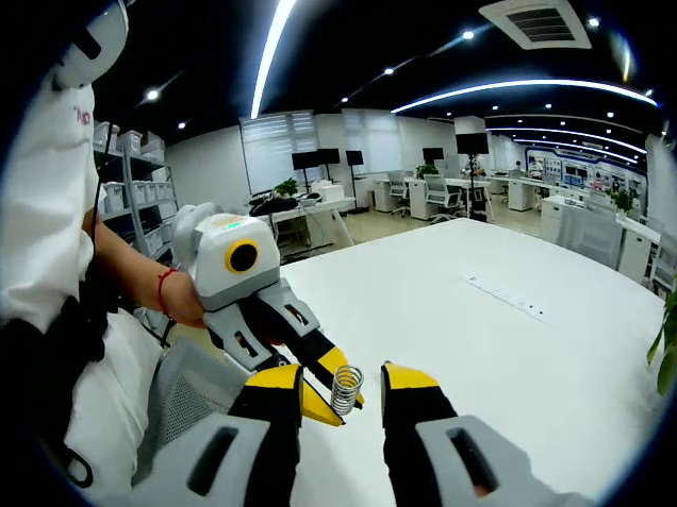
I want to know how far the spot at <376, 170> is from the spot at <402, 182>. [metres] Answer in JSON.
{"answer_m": 1.157}
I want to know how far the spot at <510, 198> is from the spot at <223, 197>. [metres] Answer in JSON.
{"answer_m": 6.418}
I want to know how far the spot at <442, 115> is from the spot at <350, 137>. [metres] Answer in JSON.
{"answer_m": 2.898}
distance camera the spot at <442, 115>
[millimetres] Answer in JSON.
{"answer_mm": 4949}
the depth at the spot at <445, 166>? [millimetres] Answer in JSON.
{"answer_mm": 5274}
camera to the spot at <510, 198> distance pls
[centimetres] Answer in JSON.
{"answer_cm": 403.2}
